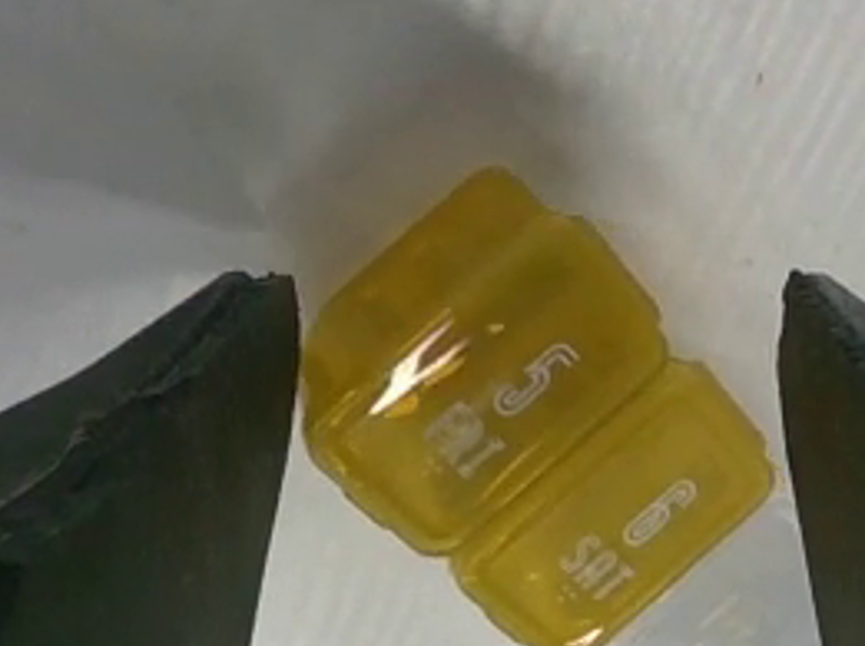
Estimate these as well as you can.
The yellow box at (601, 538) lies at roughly 6.4 in from the camera.
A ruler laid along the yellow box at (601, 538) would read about 1.6 in.
